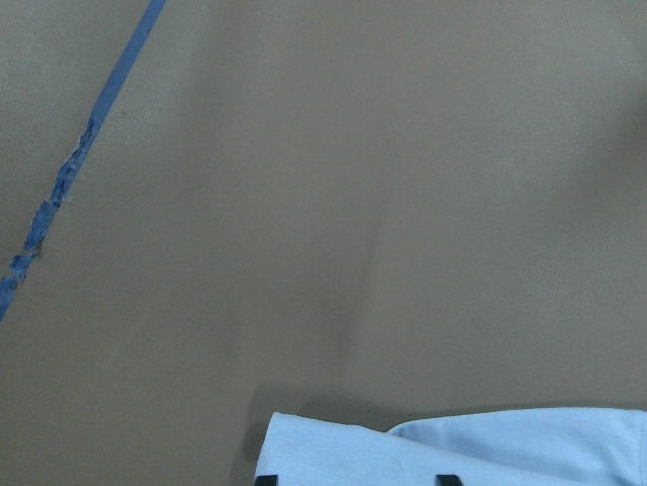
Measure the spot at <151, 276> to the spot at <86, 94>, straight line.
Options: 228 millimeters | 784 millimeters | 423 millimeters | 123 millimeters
123 millimeters
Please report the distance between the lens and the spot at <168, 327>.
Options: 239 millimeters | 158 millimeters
239 millimeters
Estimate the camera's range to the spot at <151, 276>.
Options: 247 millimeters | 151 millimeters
247 millimeters
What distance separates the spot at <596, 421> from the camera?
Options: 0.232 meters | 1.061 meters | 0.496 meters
0.232 meters
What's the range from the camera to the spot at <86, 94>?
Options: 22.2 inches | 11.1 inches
11.1 inches
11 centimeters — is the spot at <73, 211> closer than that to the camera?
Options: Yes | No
No
